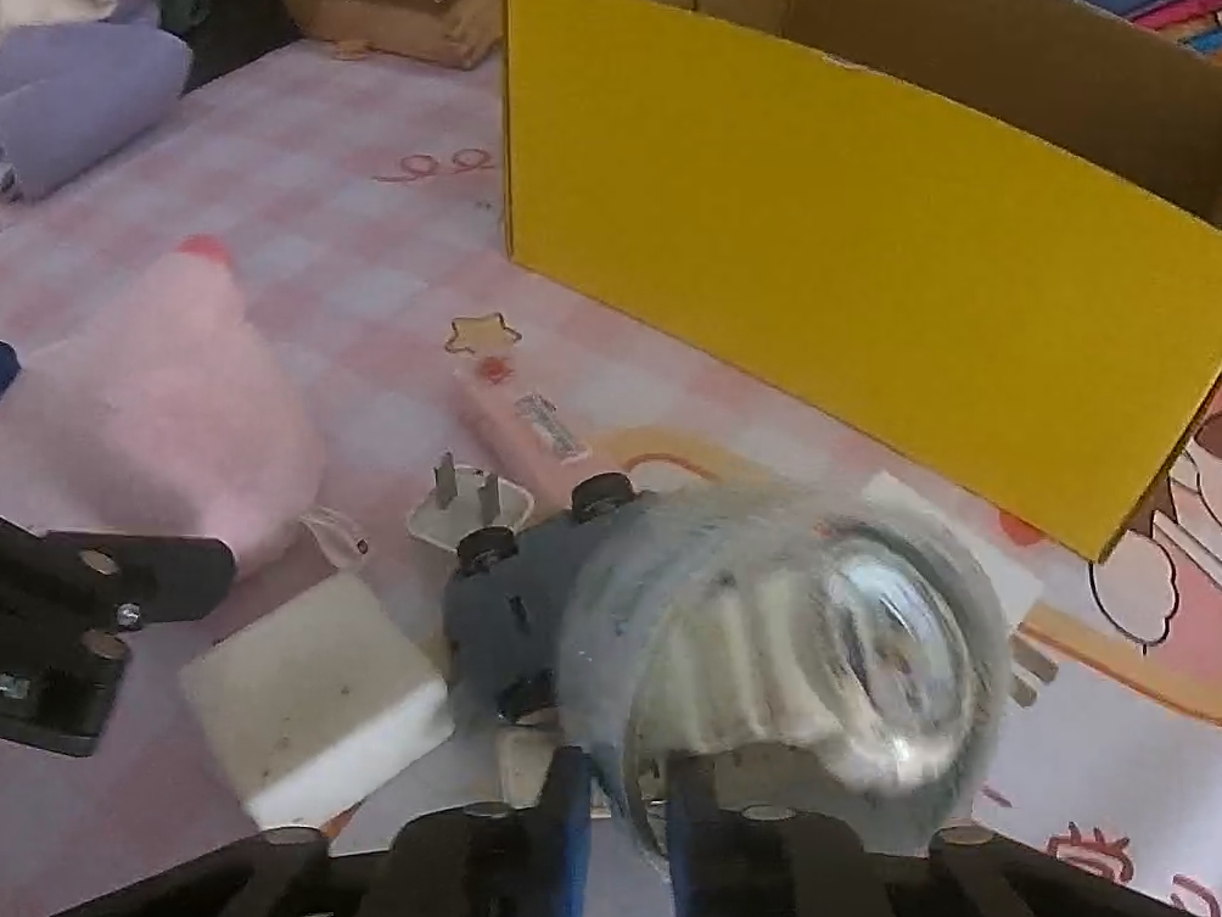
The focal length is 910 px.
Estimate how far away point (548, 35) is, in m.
0.25
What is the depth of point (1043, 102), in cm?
34.3
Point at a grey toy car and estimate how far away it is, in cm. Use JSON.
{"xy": [517, 610], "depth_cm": 19.0}
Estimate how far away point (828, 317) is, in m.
0.26
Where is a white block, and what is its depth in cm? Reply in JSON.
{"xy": [320, 706], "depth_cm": 18.8}
